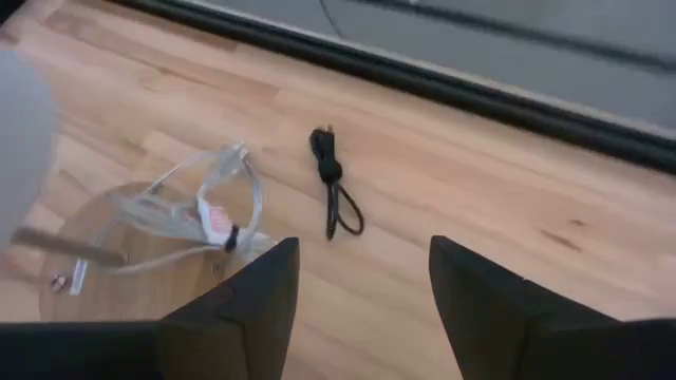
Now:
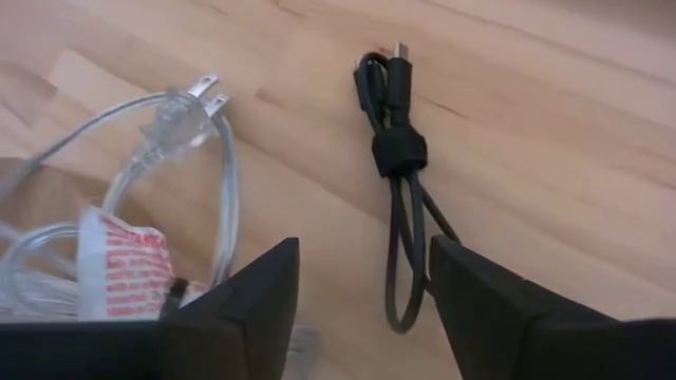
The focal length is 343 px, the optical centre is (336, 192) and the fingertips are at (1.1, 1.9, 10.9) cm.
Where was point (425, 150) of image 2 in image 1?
[341, 170]
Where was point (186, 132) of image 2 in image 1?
[233, 165]
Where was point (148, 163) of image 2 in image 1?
[214, 181]
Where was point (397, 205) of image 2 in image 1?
[330, 194]
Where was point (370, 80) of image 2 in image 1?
[316, 141]
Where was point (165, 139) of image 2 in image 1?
[223, 169]
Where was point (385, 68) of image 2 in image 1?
[323, 135]
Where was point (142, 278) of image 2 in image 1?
[224, 221]
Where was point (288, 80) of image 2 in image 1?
[277, 142]
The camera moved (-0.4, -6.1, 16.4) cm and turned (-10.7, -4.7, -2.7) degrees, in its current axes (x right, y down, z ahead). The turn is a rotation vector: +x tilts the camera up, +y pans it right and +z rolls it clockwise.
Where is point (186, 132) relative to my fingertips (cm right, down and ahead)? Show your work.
Same point in image 1: (233, 165)
Lens distortion: small
Corrected for the turn = (233, 165) rotated by (10.7, 4.7, 2.7) degrees = (263, 96)
Disparity in x = 263 - 186 = 77 px
Pixels from centre = 263 - 336 = -73 px
Depth = (focal length · move right - pixels from centre · move ahead) / disparity = (343 · (-0.4) - (-73) · 16.4) / 77 = (-137.2 - (-1197.2)) / 77 = 1060 / 77 = 13.8 cm
Right of the camera = (x - centre x) · depth / focal length = (186 - 336) · 13.8 / 343 = -6.0 cm
Down from the camera = (y - centre y) · depth / focal length = (132 - 192) · 13.8 / 343 = -2.4 cm
From the fingertips = (right, down, depth) - fingertips = (-6.0, -2.4, 13.8) - (1.1, 1.9, 10.9) = (-7.1, -4.3, 2.9) cm
Would the fingertips close on that exact spot? no
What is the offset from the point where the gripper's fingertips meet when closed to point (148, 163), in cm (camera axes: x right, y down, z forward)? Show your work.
Same point in image 1: (214, 181)
Lens distortion: small
Corrected for the turn = (214, 181) rotated by (10.7, 4.7, 2.7) degrees = (244, 112)
Disparity in x = 244 - 148 = 96 px
Pixels from centre = 244 - 336 = -92 px
Depth = (focal length · move right - pixels from centre · move ahead) / disparity = (343 · (-0.4) - (-92) · 16.4) / 96 = (-137.2 - (-1508.8)) / 96 = 1371.6 / 96 = 14.3 cm
Right of the camera = (x - centre x) · depth / focal length = (148 - 336) · 14.3 / 343 = -7.8 cm
Down from the camera = (y - centre y) · depth / focal length = (163 - 192) · 14.3 / 343 = -1.2 cm
From the fingertips = (right, down, depth) - fingertips = (-7.8, -1.2, 14.3) - (1.1, 1.9, 10.9) = (-8.9, -3.1, 3.4) cm
Would the fingertips close on that exact spot? no
